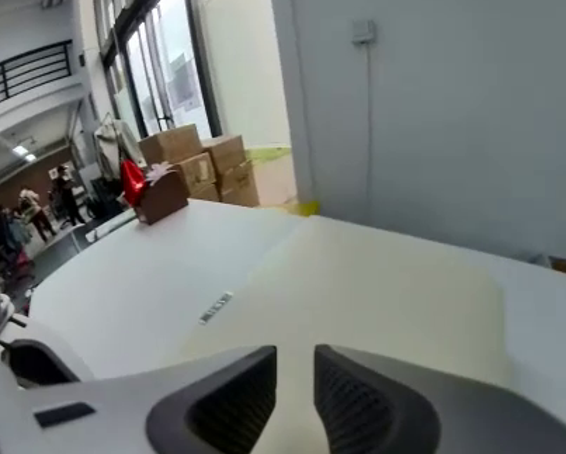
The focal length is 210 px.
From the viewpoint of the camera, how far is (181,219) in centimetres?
59.3

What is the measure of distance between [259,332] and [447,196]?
839 mm

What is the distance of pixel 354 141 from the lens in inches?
32.60

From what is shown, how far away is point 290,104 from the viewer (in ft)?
2.95

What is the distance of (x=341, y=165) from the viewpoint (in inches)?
35.95

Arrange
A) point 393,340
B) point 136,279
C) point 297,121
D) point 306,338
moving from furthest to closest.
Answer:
point 297,121, point 136,279, point 306,338, point 393,340

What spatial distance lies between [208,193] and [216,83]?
40.98 inches

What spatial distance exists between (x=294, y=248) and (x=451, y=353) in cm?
28.4

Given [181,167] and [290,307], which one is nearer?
[290,307]

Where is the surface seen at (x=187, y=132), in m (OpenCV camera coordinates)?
(-0.521, -0.517, 1.069)

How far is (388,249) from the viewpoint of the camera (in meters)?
0.33

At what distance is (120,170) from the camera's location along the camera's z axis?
2426mm

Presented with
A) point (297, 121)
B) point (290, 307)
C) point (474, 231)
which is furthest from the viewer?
point (297, 121)

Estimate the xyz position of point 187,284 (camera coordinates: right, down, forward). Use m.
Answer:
(-0.166, 0.098, 0.343)

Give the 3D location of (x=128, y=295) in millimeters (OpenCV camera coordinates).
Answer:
(-289, 124, 336)

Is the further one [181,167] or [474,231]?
[181,167]

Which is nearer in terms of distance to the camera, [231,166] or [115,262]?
[115,262]

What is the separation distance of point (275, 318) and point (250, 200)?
129.5cm

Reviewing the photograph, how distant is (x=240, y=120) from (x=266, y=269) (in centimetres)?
156.1

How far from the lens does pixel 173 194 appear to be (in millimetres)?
641

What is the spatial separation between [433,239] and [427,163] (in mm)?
329

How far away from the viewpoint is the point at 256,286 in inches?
12.34

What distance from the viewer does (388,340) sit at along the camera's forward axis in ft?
0.64
